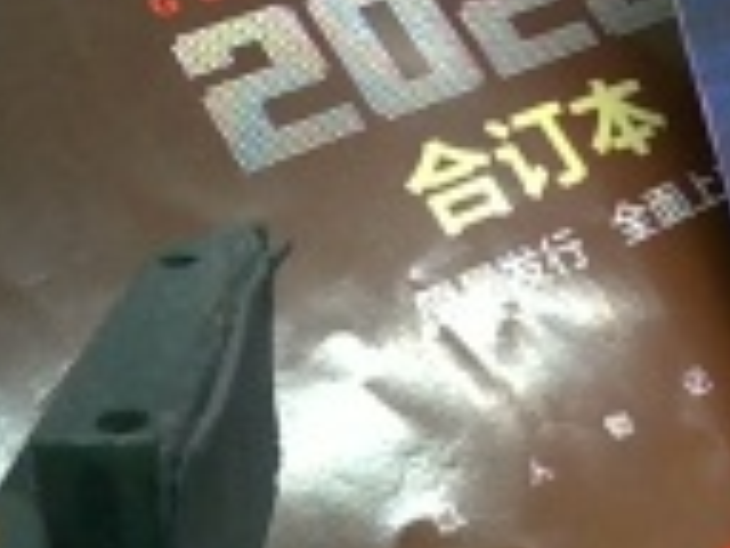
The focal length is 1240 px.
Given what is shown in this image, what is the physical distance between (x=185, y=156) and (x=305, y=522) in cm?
4.9

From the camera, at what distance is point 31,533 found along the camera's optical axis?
7.0 centimetres

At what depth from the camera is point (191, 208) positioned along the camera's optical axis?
0.508 ft

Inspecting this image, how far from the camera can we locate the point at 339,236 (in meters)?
0.16

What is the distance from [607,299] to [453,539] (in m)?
0.04

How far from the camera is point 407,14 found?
176 millimetres

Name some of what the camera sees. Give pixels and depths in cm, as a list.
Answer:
- dark brown magazine [59,231]: 15.0 cm

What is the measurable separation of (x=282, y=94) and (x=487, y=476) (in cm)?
5.7

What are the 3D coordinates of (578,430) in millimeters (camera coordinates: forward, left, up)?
(151, -26, -19)

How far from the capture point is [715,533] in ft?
0.49

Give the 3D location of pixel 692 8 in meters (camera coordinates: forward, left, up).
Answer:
(0.162, -0.044, 0.035)

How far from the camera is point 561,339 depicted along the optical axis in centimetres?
15.6

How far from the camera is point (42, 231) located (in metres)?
0.15

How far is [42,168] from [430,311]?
0.05 metres

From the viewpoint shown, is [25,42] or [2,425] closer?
[2,425]

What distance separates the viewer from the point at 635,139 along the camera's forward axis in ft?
0.57
